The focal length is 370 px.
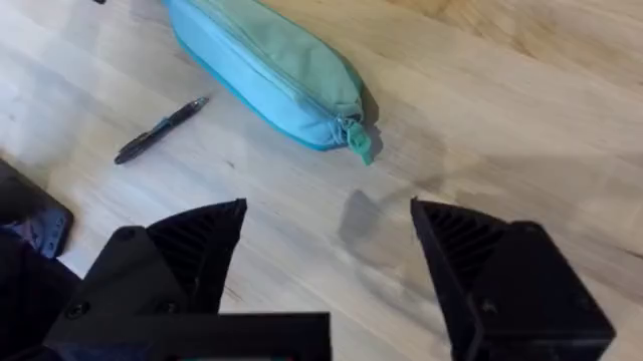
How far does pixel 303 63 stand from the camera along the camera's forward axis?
29.9cm

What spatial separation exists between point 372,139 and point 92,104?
0.358m

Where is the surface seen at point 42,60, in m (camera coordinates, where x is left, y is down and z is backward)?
(0.374, -0.152, -0.485)

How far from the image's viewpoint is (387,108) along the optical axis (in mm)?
342

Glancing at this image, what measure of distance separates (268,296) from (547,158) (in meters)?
0.293

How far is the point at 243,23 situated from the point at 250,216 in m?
0.192

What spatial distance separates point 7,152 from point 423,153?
564 mm

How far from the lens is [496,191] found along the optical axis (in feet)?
1.030

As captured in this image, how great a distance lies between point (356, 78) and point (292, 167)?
0.108 metres

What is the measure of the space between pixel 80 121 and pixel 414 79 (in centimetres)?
41.5

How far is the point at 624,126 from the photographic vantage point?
11.17 inches

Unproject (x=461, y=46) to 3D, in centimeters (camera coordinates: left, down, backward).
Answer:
(-11.8, -11.2, -31.9)

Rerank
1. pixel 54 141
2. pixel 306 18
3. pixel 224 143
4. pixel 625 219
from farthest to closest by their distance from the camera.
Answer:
pixel 54 141, pixel 224 143, pixel 306 18, pixel 625 219

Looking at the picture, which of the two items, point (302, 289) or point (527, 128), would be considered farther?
point (302, 289)

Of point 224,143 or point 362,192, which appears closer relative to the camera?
point 362,192

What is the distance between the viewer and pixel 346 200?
358mm

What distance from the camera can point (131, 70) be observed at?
438 millimetres

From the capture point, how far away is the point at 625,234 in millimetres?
286

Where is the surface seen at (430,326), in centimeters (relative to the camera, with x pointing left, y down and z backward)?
(-9.6, 13.9, -33.6)

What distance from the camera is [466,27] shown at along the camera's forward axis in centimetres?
31.7

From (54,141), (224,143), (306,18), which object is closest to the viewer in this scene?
(306,18)

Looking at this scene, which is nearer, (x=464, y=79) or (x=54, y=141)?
(x=464, y=79)

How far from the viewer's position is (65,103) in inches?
18.68
